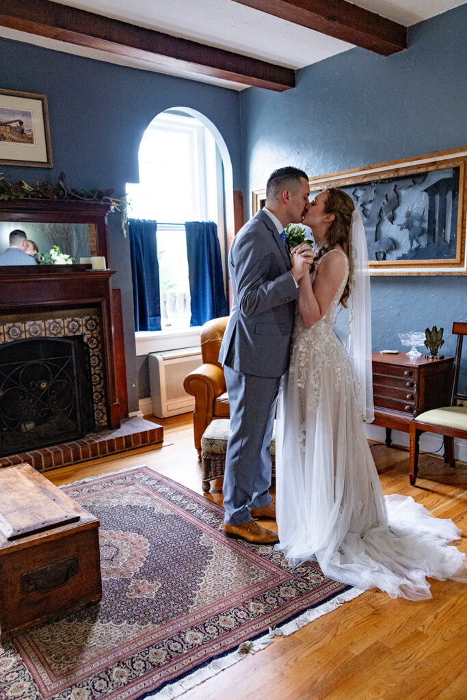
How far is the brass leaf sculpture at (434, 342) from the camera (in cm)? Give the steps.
Edge pixels: (435, 326), (433, 359)
True span ≈ 21.8 cm
Span in the image = √((435 - 433)² + (359 - 326)²) = 33 px
Focal length ≈ 540 px
Distance = focal length · true span / span in the image = 540 · 21.8 / 33 = 356.7 cm
